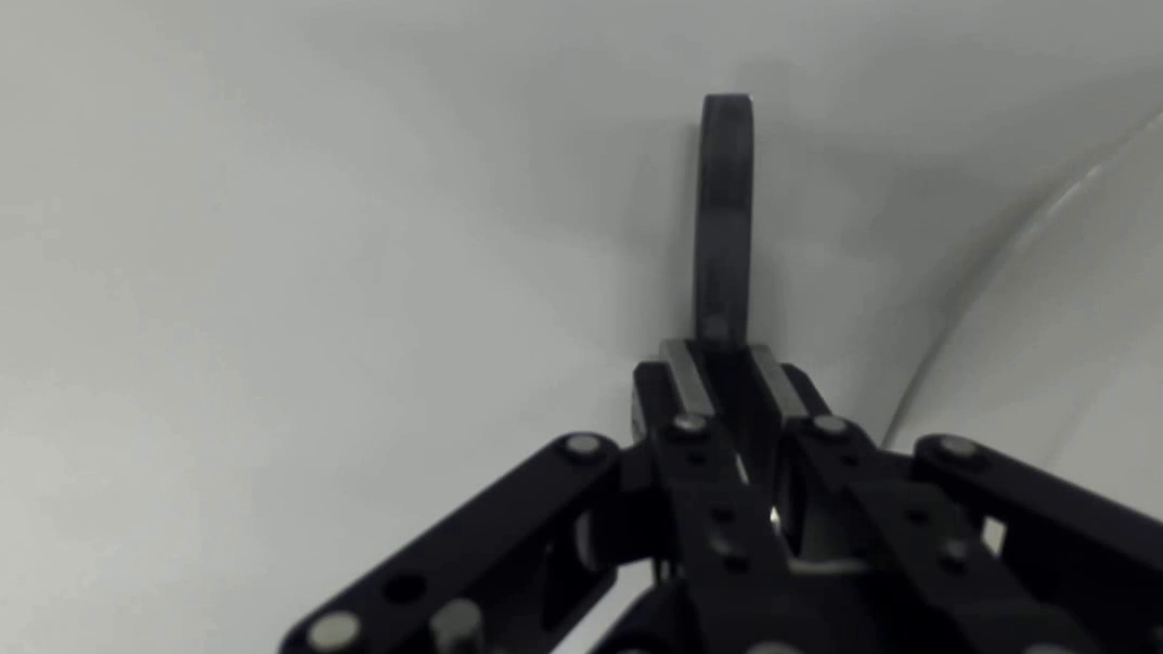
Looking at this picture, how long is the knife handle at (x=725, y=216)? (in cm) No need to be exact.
5
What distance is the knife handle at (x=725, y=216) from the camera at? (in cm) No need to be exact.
16
